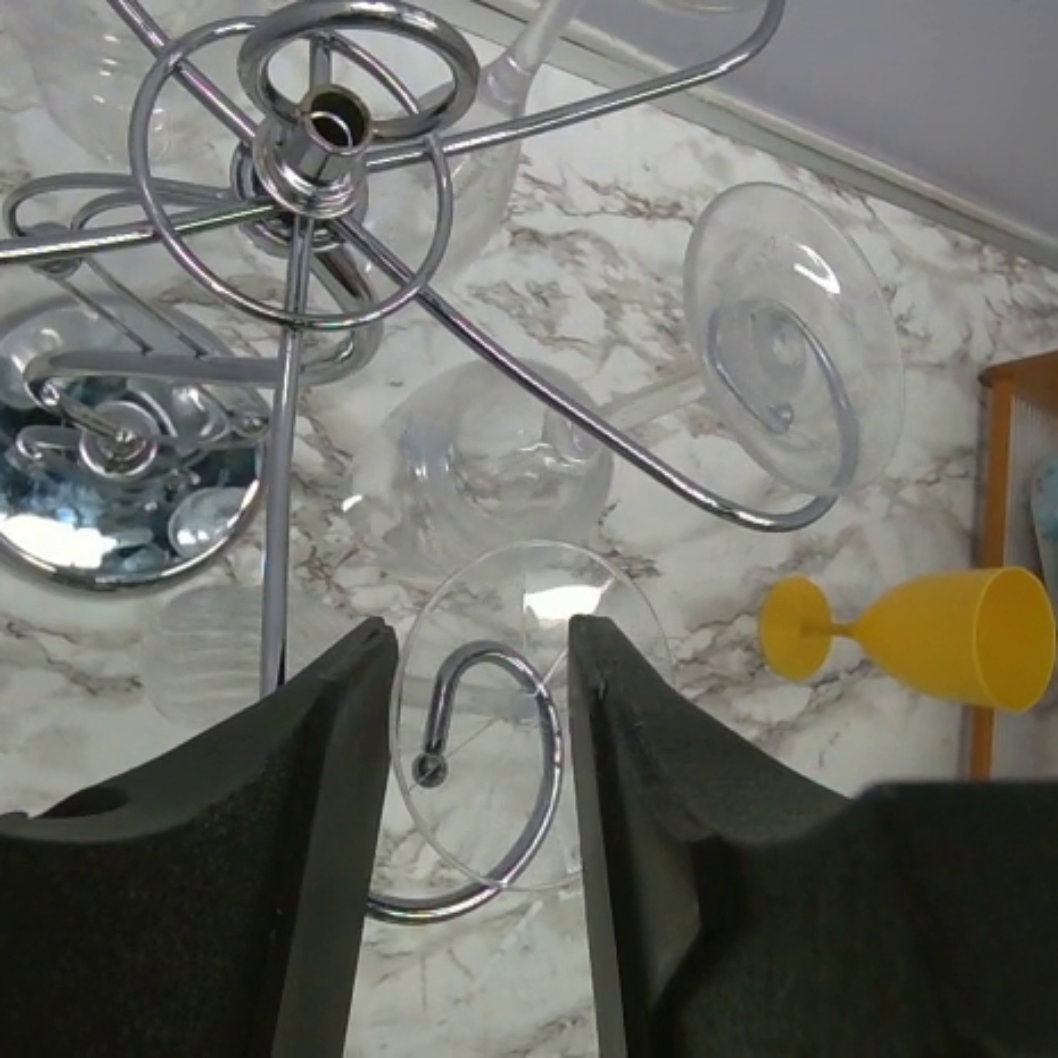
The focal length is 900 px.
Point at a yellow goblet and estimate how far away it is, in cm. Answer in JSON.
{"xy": [968, 635], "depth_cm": 49.6}
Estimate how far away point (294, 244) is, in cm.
15.5
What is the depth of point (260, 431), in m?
0.45
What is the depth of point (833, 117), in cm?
69.4
